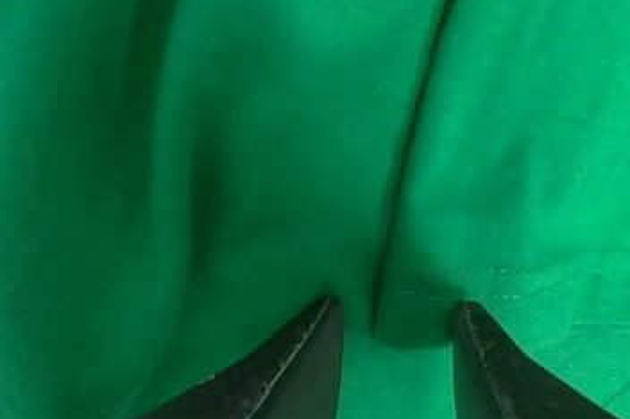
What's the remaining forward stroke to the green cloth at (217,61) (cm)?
1.0cm.

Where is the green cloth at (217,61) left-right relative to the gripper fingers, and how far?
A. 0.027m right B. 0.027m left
B.

